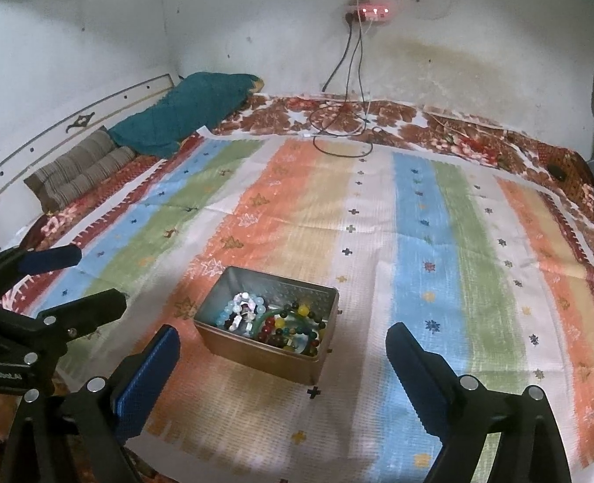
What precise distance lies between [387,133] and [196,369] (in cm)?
85.2

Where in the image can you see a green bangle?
(262, 319)

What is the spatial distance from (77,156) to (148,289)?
0.689m

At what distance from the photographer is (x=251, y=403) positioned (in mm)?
247

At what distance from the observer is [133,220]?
20.56 inches

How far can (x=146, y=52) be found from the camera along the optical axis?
2.993 feet

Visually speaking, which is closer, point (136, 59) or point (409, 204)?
point (409, 204)

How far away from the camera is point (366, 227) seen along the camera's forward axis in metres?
0.470

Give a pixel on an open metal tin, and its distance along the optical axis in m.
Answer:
(218, 342), 0.269 m

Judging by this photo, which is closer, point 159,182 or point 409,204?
point 409,204

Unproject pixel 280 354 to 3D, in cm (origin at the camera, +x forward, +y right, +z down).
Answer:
(23.9, -1.5, 10.6)

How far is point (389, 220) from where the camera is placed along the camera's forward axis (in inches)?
19.01

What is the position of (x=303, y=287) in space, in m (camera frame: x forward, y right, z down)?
(0.306, 0.008, 0.052)

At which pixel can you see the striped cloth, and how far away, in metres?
[420,233], 0.452 metres

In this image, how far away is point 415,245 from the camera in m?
0.427

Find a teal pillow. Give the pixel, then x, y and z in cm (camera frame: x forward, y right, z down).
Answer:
(188, 110), at (85.0, -39.3, -48.7)

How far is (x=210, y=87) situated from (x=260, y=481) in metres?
1.186

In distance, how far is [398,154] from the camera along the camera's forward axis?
710mm

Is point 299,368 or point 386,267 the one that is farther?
point 386,267

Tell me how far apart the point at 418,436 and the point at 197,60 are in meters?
1.517

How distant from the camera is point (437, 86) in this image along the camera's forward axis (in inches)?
32.77
